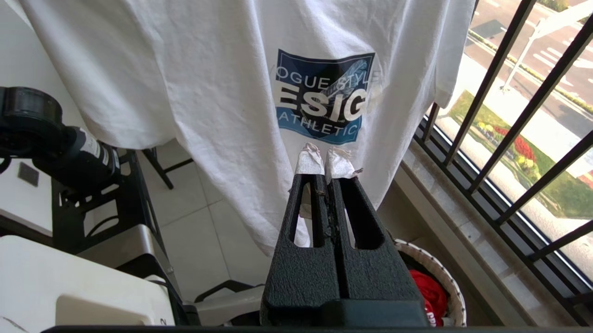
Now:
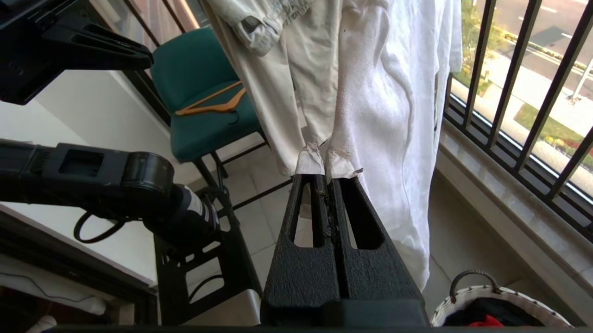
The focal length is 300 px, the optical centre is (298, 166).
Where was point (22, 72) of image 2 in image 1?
out of view
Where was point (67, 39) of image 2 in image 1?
out of view
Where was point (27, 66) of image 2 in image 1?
out of view
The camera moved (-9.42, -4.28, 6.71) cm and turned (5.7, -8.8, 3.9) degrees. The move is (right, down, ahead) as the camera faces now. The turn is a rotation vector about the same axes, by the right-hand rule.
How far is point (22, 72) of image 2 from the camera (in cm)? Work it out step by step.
Same point in image 1: out of view, so can't triangulate
Depth ≈ 22.2 cm
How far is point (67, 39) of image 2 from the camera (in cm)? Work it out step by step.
Same point in image 1: out of view, so can't triangulate
Depth ≈ 22.7 cm
